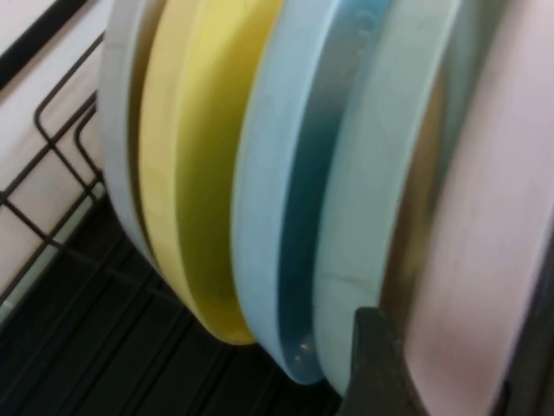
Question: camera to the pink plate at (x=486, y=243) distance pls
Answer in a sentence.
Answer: From the viewpoint of this photo, the pink plate at (x=486, y=243) is 106 millimetres away.

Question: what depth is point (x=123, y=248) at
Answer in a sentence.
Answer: Relative to the camera, point (x=123, y=248) sits at a depth of 348 millimetres.

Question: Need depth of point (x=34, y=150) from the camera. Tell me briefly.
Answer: The camera's distance to point (x=34, y=150) comes out to 308 millimetres.

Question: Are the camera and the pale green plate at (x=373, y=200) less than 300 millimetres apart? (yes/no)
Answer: Yes

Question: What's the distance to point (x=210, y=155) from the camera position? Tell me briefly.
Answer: The camera is separated from point (x=210, y=155) by 150 millimetres.

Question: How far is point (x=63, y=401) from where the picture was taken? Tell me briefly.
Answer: Looking through the camera, point (x=63, y=401) is about 295 millimetres away.

